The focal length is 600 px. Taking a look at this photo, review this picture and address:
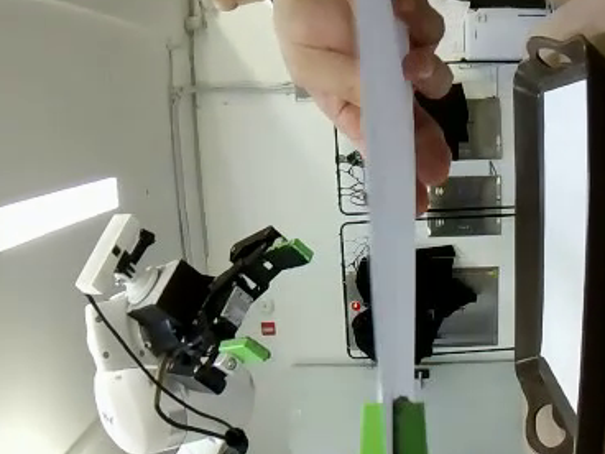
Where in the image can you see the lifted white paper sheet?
[387,290]

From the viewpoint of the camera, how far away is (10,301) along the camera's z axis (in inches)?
94.61

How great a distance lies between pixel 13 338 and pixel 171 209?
2.077 meters

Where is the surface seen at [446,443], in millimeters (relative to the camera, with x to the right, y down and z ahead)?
(1189, 1836, 4704)

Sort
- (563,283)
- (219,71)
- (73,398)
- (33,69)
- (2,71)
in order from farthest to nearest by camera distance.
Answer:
1. (219,71)
2. (73,398)
3. (33,69)
4. (2,71)
5. (563,283)

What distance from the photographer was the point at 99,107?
126.99 inches

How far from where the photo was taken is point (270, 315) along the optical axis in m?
4.895

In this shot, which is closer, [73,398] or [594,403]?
[594,403]

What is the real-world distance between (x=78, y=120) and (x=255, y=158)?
6.065 feet

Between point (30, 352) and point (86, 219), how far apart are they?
83.4cm

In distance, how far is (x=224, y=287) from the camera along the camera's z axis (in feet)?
1.649

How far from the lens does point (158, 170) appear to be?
4117mm

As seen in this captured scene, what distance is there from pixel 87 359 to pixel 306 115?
2.433 meters

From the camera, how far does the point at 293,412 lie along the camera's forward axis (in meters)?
5.096

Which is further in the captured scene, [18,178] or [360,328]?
[360,328]

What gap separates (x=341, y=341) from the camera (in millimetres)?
4829

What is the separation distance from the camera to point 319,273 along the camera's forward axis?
4.716 meters

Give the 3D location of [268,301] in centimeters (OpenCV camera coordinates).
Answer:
(-28.4, 61.1, 486.9)
